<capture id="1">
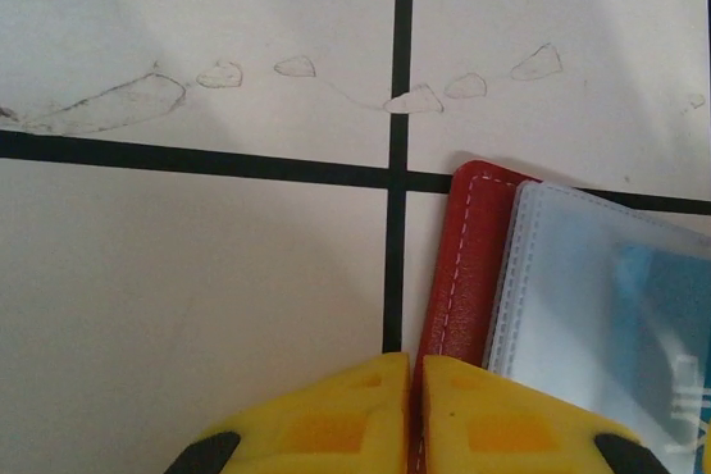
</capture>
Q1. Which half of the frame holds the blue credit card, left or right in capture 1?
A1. right

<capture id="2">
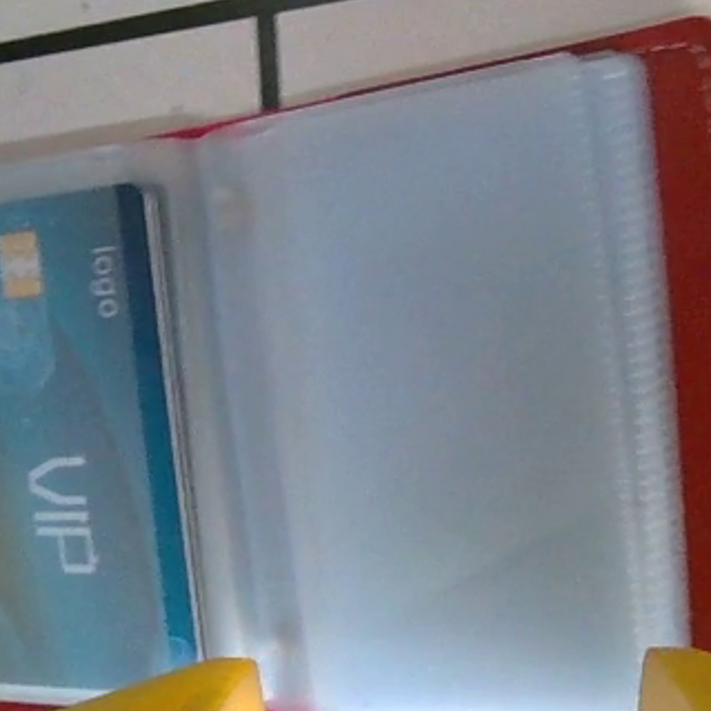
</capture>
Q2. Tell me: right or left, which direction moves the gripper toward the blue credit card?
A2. left

